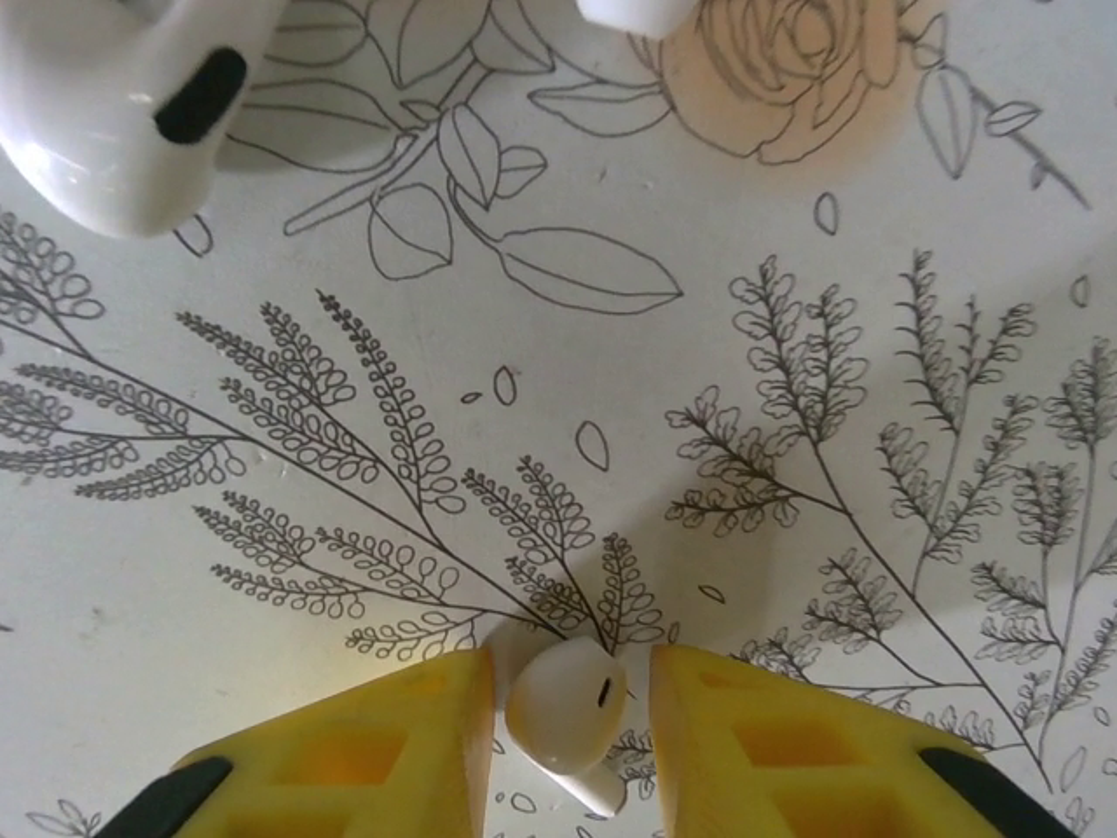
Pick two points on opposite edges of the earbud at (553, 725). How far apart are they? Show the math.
Actual span ≈ 1.5 cm
Edges: (504, 724), (619, 727)
Span in pixels = √((619 - 504)² + (727 - 724)²) = 115 px
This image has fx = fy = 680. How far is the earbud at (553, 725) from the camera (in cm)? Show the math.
Depth = focal length · actual span / span in pixels = 680 · 1.5 / 115 = 8.9 cm
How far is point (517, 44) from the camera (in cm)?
6.3
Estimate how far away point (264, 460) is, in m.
0.07
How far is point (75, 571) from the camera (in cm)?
7.6
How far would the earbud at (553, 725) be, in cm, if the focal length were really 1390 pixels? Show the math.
Depth = focal length · actual span / span in pixels = 1390 · 1.5 / 115 = 18.1 cm
